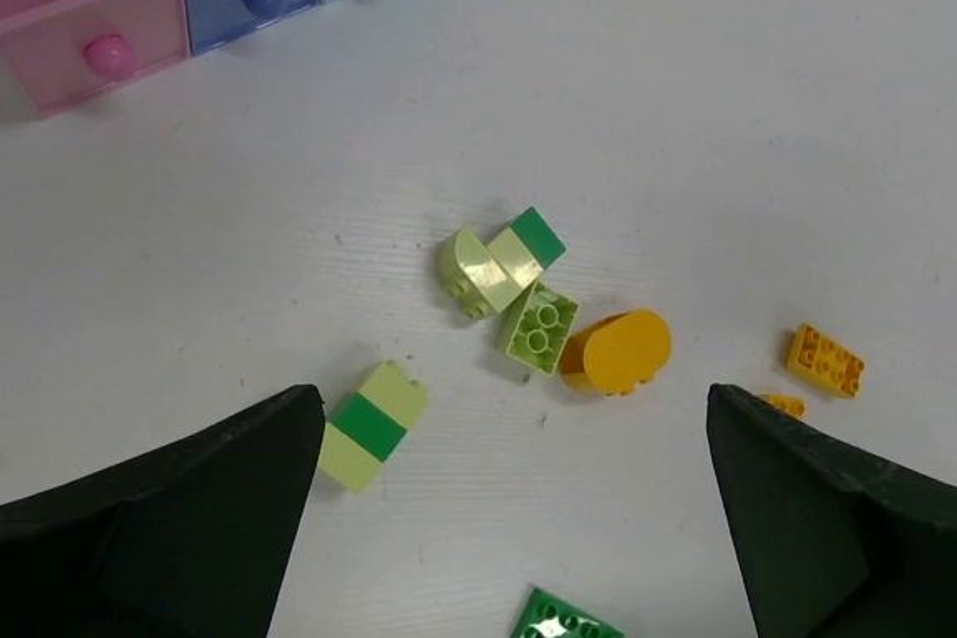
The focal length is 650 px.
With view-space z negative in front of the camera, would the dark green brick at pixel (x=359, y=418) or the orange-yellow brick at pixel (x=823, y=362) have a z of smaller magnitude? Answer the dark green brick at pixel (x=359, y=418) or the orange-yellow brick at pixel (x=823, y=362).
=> The dark green brick
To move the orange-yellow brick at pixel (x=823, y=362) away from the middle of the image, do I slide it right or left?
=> Right
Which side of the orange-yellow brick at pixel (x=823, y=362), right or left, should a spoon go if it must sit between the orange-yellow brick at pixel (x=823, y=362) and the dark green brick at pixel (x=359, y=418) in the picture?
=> Left
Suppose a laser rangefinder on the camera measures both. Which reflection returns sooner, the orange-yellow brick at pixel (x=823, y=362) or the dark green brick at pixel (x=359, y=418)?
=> The dark green brick
